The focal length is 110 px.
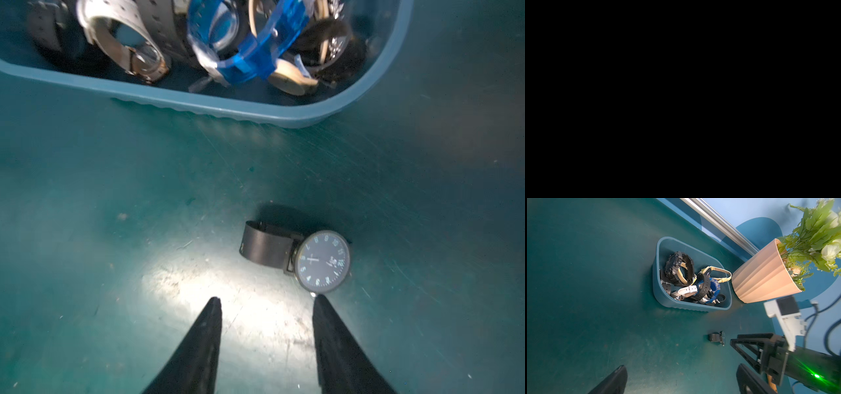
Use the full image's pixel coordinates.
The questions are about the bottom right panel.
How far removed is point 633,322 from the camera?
0.747 ft

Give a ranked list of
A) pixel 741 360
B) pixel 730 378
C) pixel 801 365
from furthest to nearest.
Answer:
pixel 741 360 > pixel 730 378 > pixel 801 365

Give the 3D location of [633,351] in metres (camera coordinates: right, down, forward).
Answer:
(-0.095, 0.093, 0.213)

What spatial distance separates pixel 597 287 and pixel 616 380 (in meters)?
0.19

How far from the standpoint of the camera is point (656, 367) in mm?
227

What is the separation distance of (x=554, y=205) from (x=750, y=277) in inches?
21.37

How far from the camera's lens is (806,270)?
0.38 meters

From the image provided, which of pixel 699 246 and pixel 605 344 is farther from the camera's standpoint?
pixel 699 246

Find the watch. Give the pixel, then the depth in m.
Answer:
(717, 338), 0.316 m

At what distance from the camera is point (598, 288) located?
0.690ft

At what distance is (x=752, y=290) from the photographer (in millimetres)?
426

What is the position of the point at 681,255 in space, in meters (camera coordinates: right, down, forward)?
(-0.003, -0.108, 0.281)

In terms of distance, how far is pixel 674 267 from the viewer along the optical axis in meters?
0.27

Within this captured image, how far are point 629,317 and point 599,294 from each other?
0.219 ft

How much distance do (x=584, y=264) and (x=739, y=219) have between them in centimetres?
53.9

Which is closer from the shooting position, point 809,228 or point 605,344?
point 605,344

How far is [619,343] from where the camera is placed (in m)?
0.20

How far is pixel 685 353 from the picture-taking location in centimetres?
27.1
